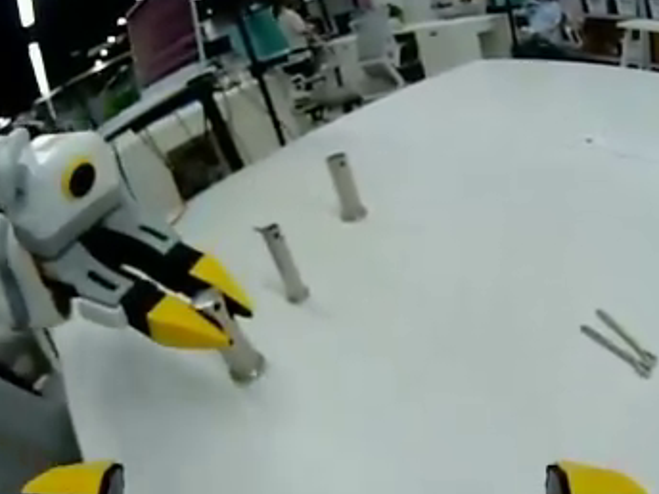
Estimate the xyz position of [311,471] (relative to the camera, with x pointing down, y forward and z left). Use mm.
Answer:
(113, 182, 9)

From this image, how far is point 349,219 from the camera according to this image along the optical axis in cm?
39.5

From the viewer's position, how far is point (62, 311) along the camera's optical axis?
0.854 feet

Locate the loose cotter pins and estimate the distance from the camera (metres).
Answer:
(629, 351), 0.178 metres

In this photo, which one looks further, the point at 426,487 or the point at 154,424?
the point at 154,424

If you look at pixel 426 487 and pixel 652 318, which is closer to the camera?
pixel 426 487

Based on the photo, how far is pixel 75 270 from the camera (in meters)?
0.22

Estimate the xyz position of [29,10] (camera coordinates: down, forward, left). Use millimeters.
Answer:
(-2783, 3026, 3277)

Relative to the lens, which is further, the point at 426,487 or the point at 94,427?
the point at 94,427

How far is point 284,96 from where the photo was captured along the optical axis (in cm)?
249.4

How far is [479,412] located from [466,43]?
12.075 feet

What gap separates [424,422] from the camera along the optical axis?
0.19 metres

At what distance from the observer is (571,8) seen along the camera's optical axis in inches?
144.05

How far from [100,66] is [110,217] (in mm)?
5641

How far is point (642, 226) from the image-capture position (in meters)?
0.26

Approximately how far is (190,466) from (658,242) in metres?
0.36

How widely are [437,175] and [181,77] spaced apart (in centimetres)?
57.1

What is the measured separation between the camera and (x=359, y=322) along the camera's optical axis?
269mm
